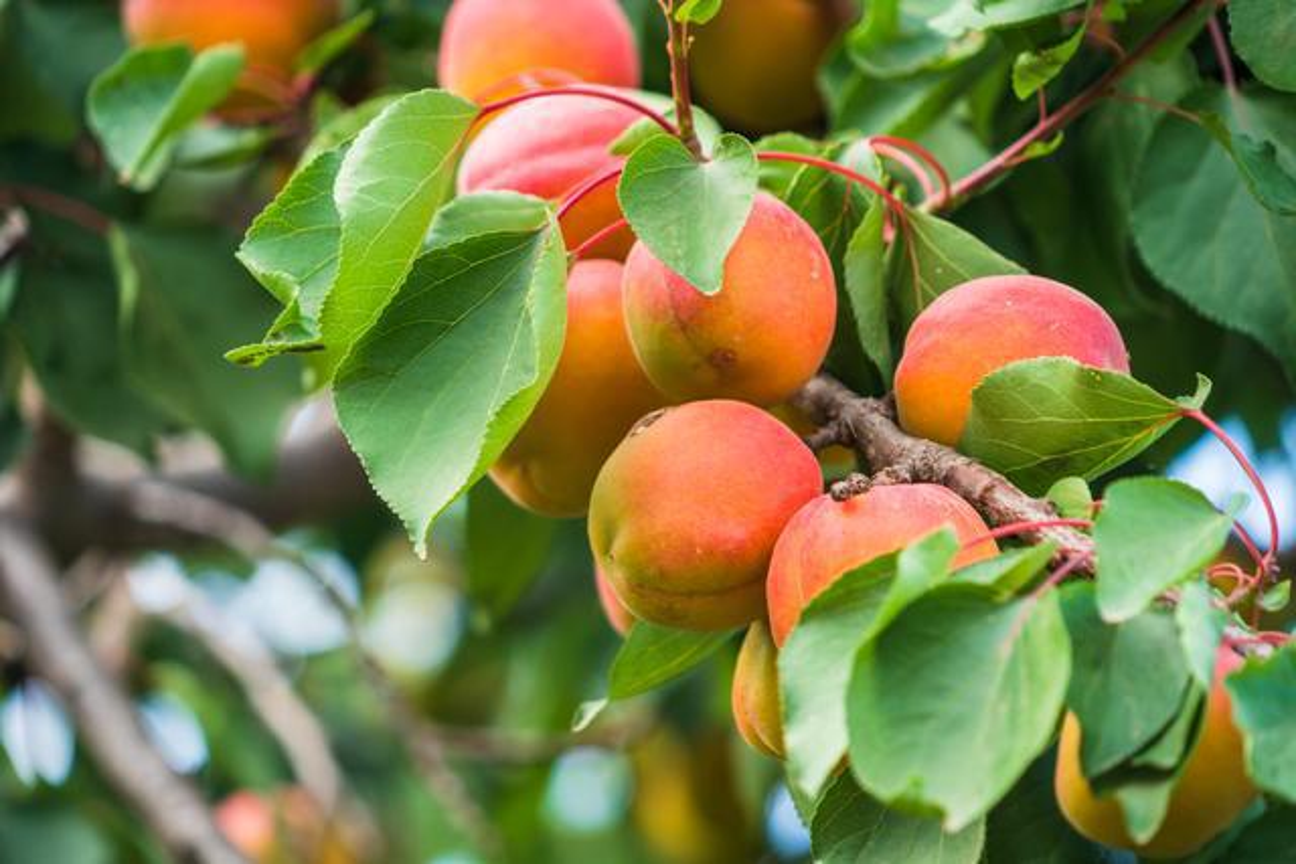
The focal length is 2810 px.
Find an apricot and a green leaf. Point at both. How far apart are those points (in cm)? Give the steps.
Apricot: at (580, 401), depth ≈ 58.9 cm
Green leaf: at (456, 355), depth ≈ 55.5 cm
Offset in the image plane ≈ 2.5 cm
Depth offset = 58.9 - 55.5 = 3.4 cm
Total distance = √(offset in the image plane² + depth offset²) = √(2.5² + 3.4²) = 4.2 cm
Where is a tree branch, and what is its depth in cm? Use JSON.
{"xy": [932, 464], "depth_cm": 54.7}
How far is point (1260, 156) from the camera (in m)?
0.607
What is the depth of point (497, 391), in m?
0.543
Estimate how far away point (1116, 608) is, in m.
0.479
